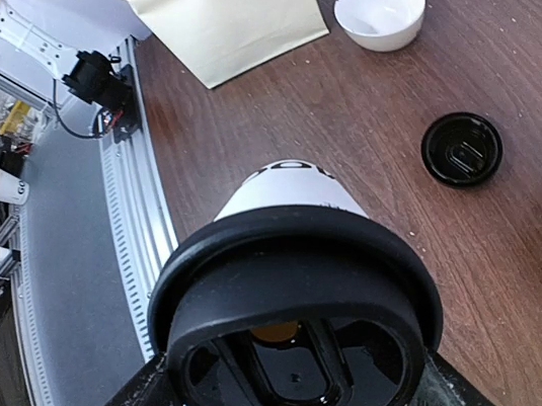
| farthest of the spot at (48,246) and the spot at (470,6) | the spot at (48,246) |
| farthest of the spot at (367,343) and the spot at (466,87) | the spot at (466,87) |
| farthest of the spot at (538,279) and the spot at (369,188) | the spot at (369,188) |
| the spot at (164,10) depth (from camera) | 0.371 m |
